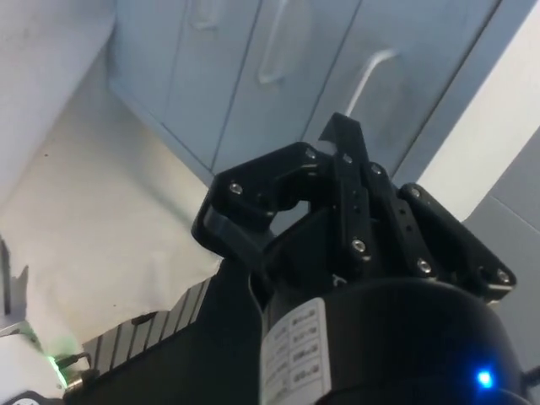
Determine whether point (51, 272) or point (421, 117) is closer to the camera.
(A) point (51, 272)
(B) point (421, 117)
(B) point (421, 117)
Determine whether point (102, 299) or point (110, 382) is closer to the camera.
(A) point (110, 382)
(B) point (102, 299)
(B) point (102, 299)
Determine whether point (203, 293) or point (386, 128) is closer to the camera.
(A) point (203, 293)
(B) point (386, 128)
(B) point (386, 128)
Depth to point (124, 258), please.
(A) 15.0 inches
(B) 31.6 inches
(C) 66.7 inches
(B) 31.6 inches
